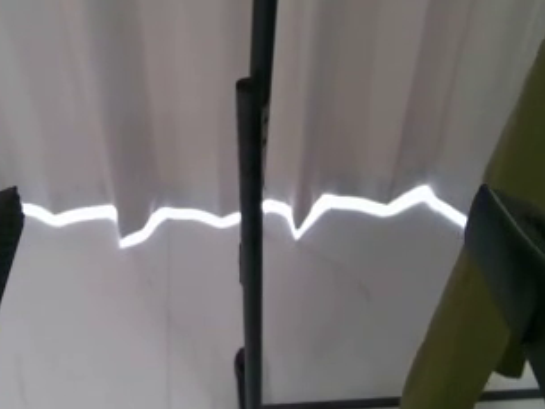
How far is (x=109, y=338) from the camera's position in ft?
2.535

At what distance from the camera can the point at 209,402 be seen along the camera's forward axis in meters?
0.721

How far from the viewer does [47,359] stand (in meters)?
0.744

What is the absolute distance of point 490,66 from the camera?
0.774 meters

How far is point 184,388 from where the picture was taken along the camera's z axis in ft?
2.402

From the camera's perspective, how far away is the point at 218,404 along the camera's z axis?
2.363 feet
